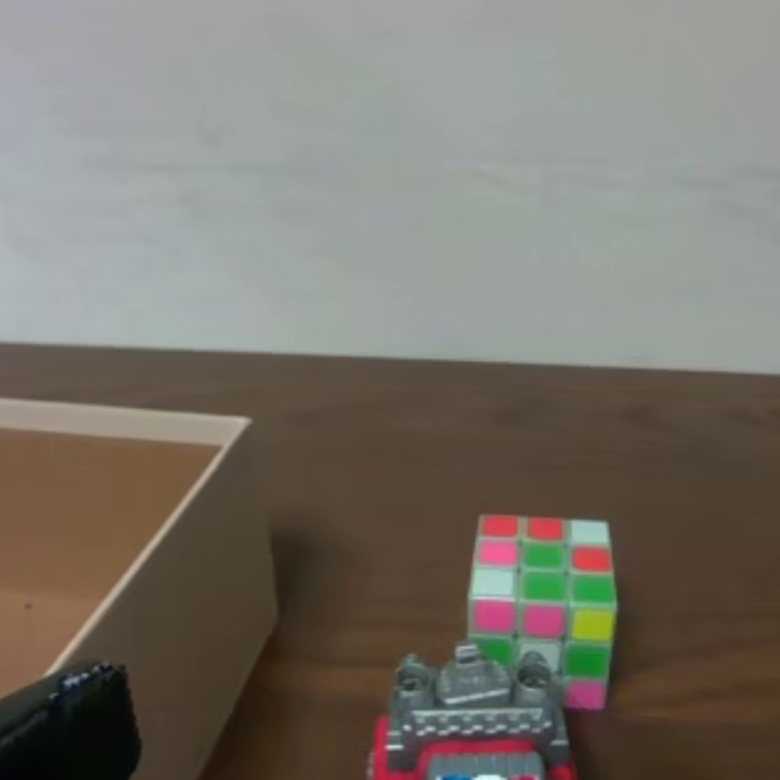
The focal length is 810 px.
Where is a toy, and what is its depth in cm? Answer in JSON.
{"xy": [541, 595], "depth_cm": 29.8}
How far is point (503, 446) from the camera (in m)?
0.507
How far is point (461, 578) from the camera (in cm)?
39.3
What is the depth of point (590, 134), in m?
0.527
